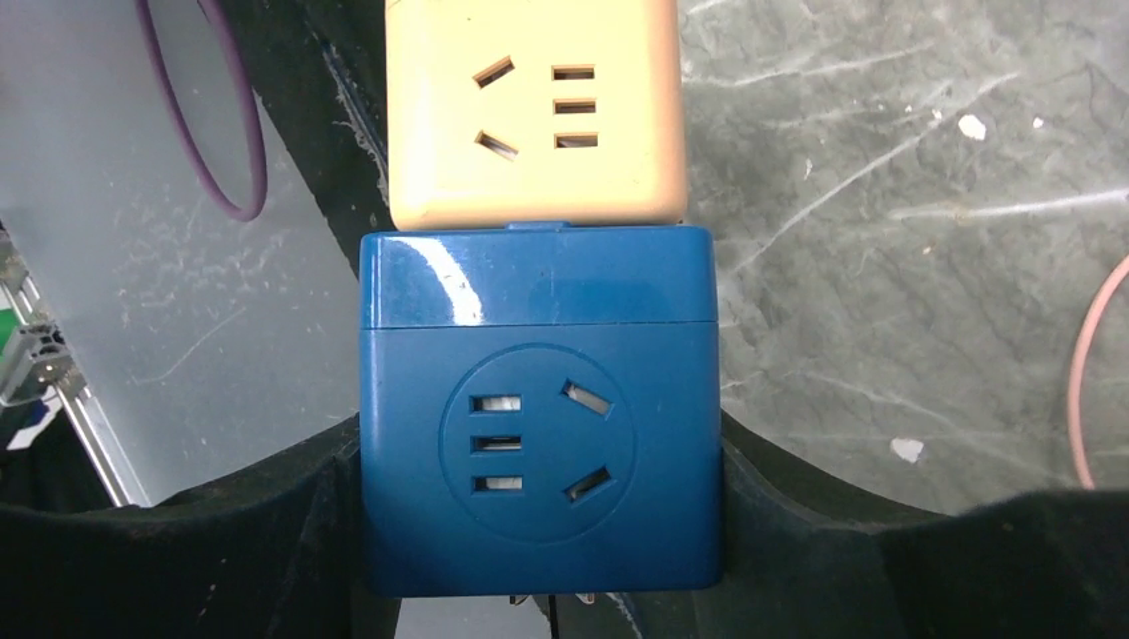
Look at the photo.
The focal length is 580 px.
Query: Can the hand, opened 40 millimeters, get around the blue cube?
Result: no
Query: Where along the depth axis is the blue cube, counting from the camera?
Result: roughly 92 millimeters
